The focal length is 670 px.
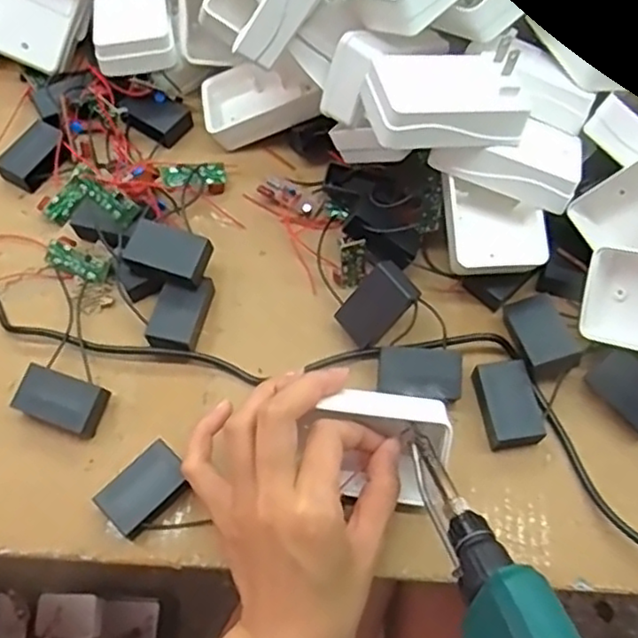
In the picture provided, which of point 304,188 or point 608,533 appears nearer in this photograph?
point 608,533

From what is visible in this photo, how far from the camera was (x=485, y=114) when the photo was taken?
37.7 cm

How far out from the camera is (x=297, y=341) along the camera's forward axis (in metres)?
0.425

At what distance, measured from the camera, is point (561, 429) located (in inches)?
15.58

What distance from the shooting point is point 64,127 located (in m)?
0.467

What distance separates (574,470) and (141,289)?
0.283 meters

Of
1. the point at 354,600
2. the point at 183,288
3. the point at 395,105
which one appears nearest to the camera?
the point at 354,600

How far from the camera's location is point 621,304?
1.315 ft

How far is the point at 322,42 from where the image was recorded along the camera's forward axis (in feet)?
1.356

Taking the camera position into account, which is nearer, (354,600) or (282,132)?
(354,600)

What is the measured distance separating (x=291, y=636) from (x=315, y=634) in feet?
0.039

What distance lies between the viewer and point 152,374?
416 millimetres

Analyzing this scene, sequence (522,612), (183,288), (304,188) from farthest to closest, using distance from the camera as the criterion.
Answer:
1. (304,188)
2. (183,288)
3. (522,612)

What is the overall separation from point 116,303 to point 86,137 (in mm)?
136

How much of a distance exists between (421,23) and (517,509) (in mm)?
280

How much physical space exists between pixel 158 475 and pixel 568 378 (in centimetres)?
24.8

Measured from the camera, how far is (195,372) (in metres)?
0.414

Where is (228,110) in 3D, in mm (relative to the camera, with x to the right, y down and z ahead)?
(-69, -158, 510)

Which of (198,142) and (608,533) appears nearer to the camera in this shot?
(608,533)

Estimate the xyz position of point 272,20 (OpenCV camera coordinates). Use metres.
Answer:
(-0.027, -0.174, 0.394)

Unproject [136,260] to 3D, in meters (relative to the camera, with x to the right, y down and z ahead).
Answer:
(-0.112, -0.036, 0.411)

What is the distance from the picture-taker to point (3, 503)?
0.379 meters

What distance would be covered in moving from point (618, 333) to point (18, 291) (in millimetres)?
374
